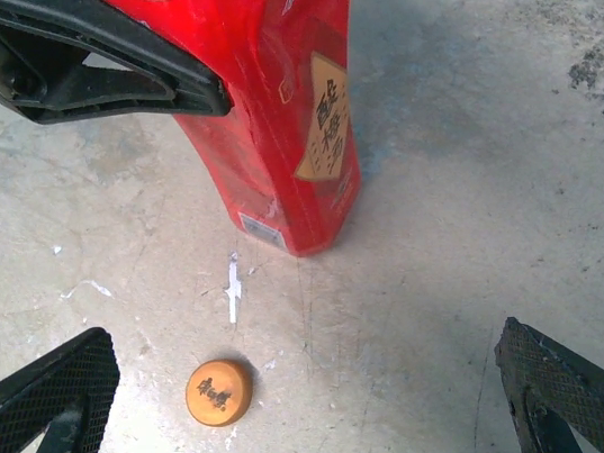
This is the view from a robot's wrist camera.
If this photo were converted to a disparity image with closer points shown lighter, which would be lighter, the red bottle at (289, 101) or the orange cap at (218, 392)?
the red bottle
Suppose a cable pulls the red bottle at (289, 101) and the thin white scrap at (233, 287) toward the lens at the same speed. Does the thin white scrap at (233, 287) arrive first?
no
